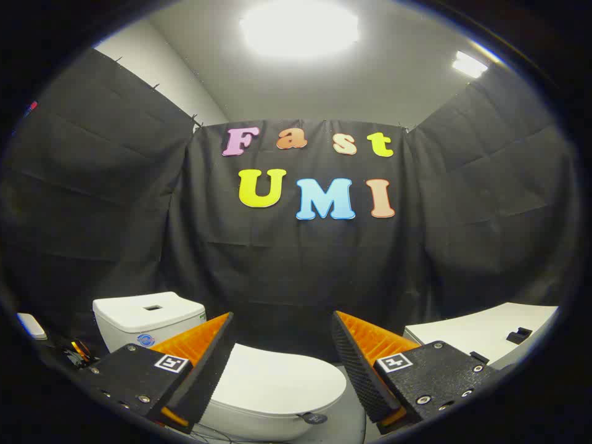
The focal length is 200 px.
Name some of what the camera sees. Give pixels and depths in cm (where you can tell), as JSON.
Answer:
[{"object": "white tank", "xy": [148, 317], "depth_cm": 37.3}, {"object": "white tabletop", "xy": [491, 333]}]

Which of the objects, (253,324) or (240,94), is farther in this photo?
(240,94)

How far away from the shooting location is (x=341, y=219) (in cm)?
121.5

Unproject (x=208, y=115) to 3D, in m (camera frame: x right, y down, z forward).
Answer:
(-1.145, -1.664, 2.165)

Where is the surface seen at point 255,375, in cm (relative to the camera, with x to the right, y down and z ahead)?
(-10.9, 50.0, 40.6)

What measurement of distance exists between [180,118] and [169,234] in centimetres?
113.4

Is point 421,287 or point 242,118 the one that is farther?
point 242,118

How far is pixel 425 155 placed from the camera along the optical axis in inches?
47.34

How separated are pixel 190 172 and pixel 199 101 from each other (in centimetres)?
159.0

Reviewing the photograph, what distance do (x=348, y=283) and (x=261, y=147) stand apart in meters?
1.220

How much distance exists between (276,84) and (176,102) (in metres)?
1.265

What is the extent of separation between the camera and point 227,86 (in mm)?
2035

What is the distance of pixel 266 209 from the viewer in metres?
1.258

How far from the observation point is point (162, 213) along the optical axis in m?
1.196

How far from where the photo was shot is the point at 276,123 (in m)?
1.456

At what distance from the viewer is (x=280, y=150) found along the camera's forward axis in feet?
4.509

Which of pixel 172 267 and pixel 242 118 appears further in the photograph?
pixel 242 118

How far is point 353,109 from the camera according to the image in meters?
2.311
